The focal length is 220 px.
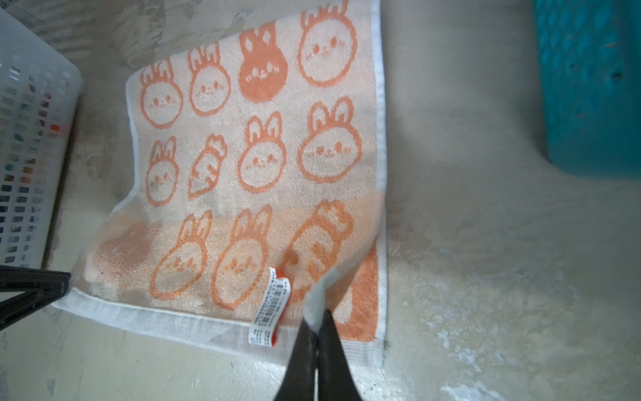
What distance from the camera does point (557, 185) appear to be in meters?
0.131

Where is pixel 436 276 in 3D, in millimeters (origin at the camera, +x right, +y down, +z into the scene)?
(78, 48, 147)

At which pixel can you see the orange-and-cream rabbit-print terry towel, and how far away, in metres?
(256,156), 0.190 metres

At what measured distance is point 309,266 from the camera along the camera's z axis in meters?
0.153

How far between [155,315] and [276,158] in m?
0.139

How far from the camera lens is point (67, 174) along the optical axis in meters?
0.292

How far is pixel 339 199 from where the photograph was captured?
0.162 metres

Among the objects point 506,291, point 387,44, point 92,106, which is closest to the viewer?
point 506,291

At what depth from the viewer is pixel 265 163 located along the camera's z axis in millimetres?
186

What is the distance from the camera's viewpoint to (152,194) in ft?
0.734

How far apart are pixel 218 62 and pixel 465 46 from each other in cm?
20.0

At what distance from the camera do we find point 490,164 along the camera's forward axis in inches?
5.64

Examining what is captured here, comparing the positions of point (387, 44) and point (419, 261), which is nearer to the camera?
point (419, 261)

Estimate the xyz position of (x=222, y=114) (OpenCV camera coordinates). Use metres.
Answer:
(-0.086, -0.071, 0.204)

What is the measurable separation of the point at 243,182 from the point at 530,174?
19.9 cm

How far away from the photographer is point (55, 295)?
0.171 metres

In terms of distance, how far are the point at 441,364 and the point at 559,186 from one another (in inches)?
4.79

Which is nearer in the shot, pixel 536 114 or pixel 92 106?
pixel 536 114
